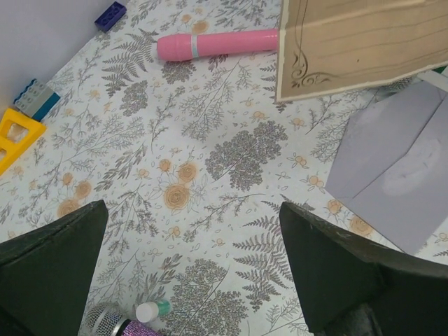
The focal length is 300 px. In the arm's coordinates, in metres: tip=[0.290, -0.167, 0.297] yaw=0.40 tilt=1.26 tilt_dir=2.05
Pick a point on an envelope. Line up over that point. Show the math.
Envelope: at (412, 160)
Spot straight below the gripper: (238, 261)
Error right in the image ≈ 0.238 m
Error up in the image ≈ 0.124 m
Image right, in the arm's axes = (cos(yaw), sin(yaw)) = (cos(0.40), sin(0.40)) = (0.921, 0.389)
Image up, in the arm's axes = (-sin(yaw), cos(yaw)) = (-0.389, 0.921)
Move = error right * image right + error up * image up = 0.238 * (0.921, 0.389) + 0.124 * (-0.389, 0.921) = (0.171, 0.207) m
New position = tip + move = (0.290, -0.167) + (0.171, 0.207) = (0.461, 0.040) m
Distance to move = sqrt(0.171^2 + 0.207^2) = 0.268 m
Lined up before moving (within 0.02 m)? 0.268 >= 0.02, so no
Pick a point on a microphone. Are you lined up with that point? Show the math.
Microphone: at (179, 47)
Spot straight below the gripper: (238, 261)
Error right in the image ≈ -0.077 m
Error up in the image ≈ 0.339 m
Image right, in the arm's axes = (cos(yaw), sin(yaw)) = (cos(0.40), sin(0.40)) = (0.921, 0.389)
Image up, in the arm's axes = (-sin(yaw), cos(yaw)) = (-0.389, 0.921)
Move = error right * image right + error up * image up = -0.077 * (0.921, 0.389) + 0.339 * (-0.389, 0.921) = (-0.203, 0.282) m
New position = tip + move = (0.290, -0.167) + (-0.203, 0.282) = (0.087, 0.115) m
Distance to move = sqrt((-0.203)^2 + 0.282^2) = 0.347 m
Lined up (within 0.02 m)? 0.347 >= 0.02, so no
